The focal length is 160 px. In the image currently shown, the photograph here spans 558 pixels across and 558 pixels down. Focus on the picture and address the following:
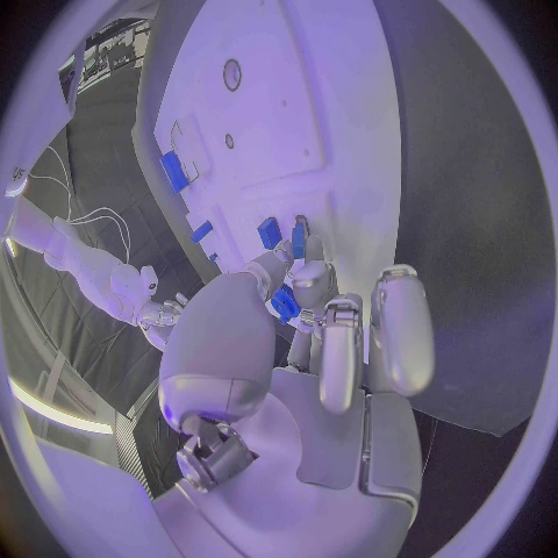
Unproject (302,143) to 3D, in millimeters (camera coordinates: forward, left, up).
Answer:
(91, -15, 75)

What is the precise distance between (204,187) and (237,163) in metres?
0.116

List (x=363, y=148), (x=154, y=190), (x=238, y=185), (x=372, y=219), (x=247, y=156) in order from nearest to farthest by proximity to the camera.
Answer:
(x=363, y=148) < (x=372, y=219) < (x=247, y=156) < (x=238, y=185) < (x=154, y=190)

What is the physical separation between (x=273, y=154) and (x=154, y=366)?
1.571 meters

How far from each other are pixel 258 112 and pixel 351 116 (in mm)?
68

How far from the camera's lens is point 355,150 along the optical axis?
0.263ft

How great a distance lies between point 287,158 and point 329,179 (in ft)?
0.110

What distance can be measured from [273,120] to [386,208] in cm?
9.4

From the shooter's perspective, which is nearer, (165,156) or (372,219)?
(372,219)

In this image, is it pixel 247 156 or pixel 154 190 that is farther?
pixel 154 190

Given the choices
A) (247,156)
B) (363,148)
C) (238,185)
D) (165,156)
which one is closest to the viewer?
(363,148)

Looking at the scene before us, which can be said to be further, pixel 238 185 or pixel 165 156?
pixel 165 156

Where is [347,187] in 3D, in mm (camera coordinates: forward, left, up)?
(98, -46, 53)

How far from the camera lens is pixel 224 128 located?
0.396 ft

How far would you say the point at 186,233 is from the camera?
1.506ft

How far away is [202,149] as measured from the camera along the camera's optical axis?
0.521 feet

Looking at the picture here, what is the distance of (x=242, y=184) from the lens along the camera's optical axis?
0.497 ft

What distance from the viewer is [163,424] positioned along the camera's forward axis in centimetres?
77.0

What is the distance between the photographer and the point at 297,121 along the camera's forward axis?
0.083 m

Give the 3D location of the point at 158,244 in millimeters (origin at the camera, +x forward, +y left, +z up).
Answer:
(903, 866, 208)

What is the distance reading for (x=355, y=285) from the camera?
0.144 metres

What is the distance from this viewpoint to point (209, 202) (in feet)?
0.763

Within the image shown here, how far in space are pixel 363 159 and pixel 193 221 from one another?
1.061 ft
